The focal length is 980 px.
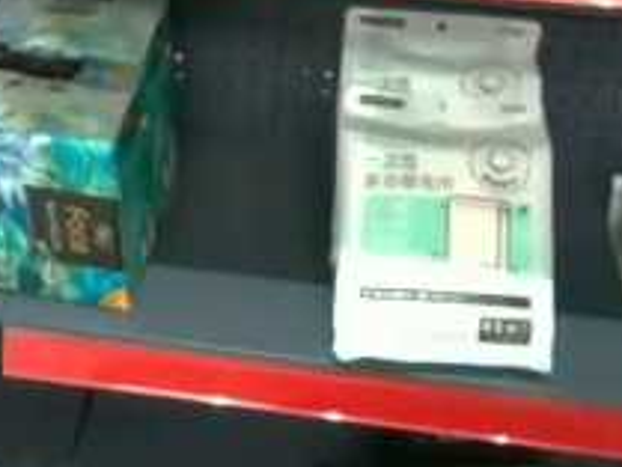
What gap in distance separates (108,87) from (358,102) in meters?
0.23

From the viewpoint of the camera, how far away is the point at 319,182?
3.087ft

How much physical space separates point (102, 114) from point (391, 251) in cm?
25.5

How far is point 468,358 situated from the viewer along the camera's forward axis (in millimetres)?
773

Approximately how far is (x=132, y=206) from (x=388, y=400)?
0.25 meters

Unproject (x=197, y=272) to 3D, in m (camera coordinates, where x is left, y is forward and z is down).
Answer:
(0.100, 0.839, 0.036)

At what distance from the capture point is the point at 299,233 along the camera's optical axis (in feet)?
2.93

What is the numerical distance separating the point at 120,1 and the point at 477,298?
14.89 inches

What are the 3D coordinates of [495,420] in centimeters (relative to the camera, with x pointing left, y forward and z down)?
(-14.3, 77.7, 15.0)

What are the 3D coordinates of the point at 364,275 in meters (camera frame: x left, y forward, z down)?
(-0.040, 0.778, 0.035)

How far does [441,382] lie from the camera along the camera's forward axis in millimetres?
770

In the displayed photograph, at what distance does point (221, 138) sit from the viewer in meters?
0.97

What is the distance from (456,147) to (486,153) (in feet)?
0.08

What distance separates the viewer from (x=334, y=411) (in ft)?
2.56

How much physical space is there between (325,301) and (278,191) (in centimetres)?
14.4

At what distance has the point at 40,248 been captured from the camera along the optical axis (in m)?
0.75

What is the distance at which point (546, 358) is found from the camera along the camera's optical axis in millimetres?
785

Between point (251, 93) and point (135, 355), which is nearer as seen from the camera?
point (135, 355)

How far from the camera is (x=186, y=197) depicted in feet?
2.96
